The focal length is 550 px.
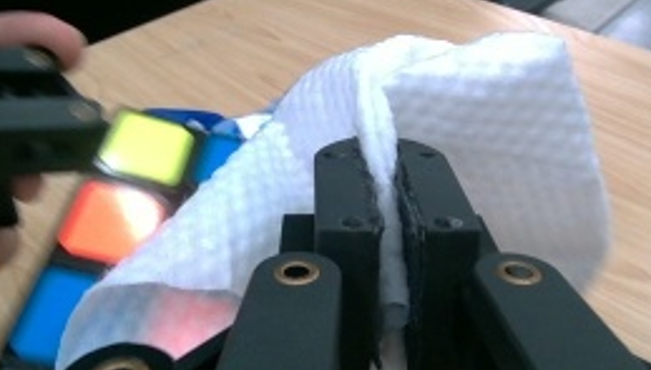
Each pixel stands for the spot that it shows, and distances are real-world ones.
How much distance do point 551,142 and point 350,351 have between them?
6.5 centimetres

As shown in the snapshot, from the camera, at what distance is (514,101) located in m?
0.108

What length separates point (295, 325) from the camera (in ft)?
0.195

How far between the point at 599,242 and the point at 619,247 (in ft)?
0.643

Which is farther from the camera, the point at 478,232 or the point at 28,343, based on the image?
the point at 28,343

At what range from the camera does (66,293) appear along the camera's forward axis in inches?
5.32

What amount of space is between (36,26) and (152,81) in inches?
12.26

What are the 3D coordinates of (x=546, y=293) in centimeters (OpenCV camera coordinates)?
(2.6, 1.3, 6.4)

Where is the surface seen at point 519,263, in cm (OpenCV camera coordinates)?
(2.5, 1.0, 7.0)

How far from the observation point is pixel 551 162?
11.6cm

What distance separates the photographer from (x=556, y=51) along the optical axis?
0.106 meters

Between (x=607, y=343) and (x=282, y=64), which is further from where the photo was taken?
(x=282, y=64)

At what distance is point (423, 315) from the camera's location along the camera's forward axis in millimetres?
76

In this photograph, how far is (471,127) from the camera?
11.0 centimetres

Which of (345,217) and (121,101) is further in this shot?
(121,101)

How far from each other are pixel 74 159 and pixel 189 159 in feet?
0.103

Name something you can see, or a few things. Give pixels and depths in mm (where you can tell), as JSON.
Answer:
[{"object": "wipe", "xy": [453, 142]}, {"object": "cube", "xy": [111, 202], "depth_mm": 146}]

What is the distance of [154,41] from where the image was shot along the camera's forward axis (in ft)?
1.643
